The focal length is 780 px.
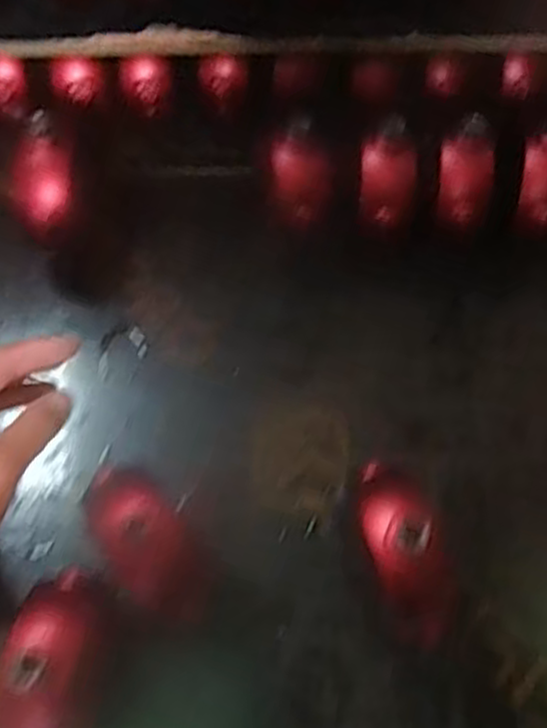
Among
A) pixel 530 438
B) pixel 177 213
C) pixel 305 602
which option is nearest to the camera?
pixel 305 602

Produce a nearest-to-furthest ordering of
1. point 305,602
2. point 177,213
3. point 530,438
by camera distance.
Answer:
1. point 305,602
2. point 530,438
3. point 177,213

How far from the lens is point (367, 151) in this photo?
2.336 ft

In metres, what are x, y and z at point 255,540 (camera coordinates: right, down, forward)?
(-0.015, 0.154, 0.690)

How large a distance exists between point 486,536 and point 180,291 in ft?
1.26

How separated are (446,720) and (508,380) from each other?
1.052 ft

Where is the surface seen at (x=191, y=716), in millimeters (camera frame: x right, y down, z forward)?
(-67, 292, 660)

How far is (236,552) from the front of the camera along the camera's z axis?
686mm

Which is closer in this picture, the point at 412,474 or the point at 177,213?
the point at 412,474

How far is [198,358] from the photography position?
30.39 inches

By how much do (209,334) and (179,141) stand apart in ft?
0.74

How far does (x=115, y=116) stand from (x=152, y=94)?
0.167 ft

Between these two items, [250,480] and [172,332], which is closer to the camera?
[250,480]

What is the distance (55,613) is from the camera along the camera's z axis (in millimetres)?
566

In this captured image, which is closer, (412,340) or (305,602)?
(305,602)

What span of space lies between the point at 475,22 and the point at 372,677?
0.60 metres

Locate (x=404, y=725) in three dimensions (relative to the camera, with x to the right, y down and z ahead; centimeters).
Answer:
(10.8, 29.8, 65.3)

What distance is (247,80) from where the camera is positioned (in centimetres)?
80.6

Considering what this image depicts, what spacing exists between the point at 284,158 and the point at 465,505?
0.37 meters

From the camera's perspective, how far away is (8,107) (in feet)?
2.64

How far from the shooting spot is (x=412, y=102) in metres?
0.81

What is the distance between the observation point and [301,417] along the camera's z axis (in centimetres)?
74.3

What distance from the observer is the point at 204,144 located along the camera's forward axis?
843 mm
